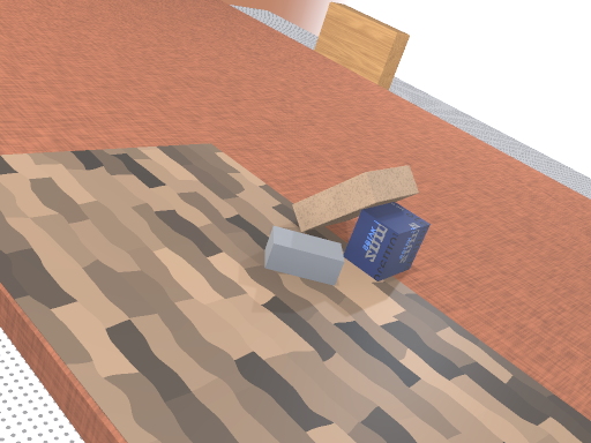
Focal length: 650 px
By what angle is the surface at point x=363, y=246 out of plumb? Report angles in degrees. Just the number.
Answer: 0
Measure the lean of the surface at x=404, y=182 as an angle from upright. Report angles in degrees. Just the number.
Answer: 48
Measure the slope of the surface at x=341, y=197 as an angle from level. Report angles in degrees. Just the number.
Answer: 90
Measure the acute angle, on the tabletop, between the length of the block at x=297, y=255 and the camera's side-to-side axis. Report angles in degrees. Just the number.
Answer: 2
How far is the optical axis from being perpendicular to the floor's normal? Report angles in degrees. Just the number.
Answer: 25
